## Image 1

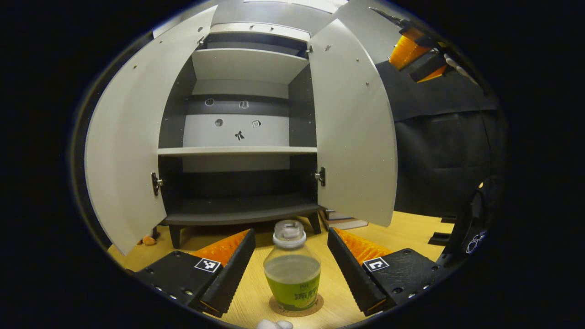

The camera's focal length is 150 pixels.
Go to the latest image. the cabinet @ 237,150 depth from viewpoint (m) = 0.324
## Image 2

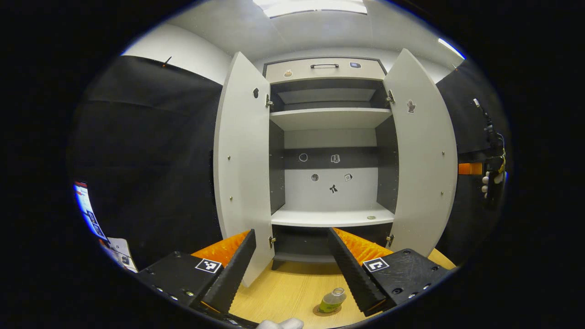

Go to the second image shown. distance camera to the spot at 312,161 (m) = 0.718
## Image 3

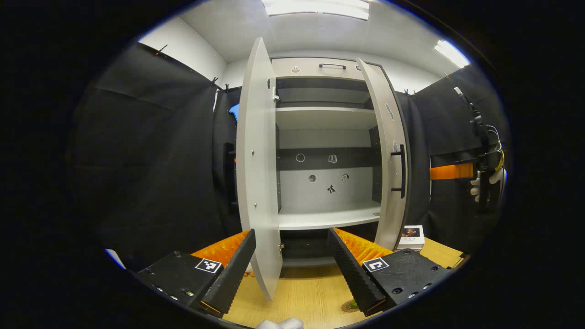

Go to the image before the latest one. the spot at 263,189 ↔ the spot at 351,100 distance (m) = 0.645
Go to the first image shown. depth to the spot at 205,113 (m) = 0.512
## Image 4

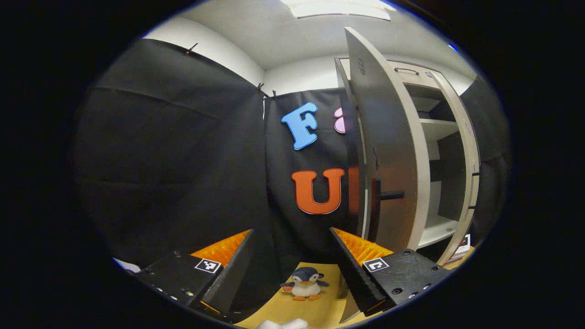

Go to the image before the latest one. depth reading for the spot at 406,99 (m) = 0.810
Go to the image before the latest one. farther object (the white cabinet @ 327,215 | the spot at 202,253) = white cabinet @ 327,215
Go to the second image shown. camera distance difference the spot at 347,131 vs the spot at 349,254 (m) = 0.605
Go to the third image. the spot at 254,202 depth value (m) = 0.224
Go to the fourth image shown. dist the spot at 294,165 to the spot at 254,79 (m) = 1.394
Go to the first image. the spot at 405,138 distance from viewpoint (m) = 0.923
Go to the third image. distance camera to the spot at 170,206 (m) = 0.560
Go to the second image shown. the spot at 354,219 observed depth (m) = 0.460
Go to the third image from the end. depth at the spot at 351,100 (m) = 0.648
